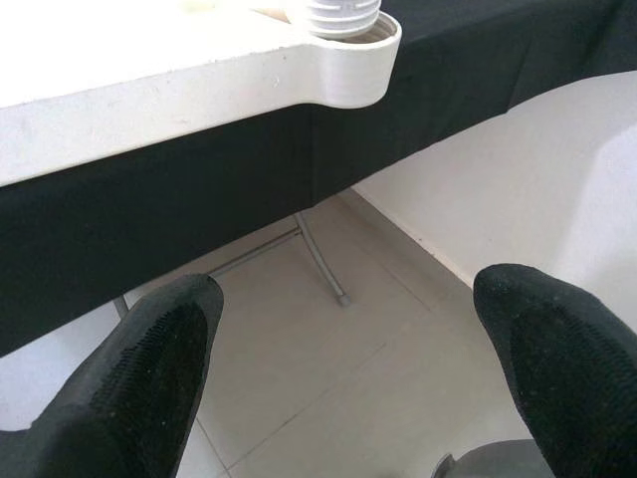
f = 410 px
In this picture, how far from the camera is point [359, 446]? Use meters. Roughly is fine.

0.81

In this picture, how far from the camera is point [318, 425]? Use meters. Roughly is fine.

0.83

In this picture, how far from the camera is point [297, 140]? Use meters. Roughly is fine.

0.25

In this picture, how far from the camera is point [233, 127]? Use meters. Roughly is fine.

0.22

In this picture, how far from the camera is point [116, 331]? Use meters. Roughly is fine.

0.07

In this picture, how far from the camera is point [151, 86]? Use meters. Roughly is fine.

0.19

